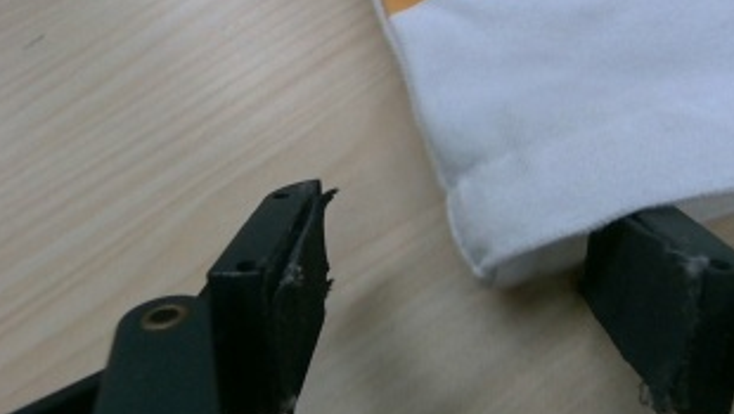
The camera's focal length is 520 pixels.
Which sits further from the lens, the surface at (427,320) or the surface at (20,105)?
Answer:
the surface at (20,105)
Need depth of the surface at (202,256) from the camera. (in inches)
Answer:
5.5 in
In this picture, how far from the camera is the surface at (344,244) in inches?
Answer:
5.1 in
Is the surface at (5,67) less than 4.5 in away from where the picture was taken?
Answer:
no
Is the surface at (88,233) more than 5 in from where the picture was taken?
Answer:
yes
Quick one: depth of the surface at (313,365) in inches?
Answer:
4.6 in
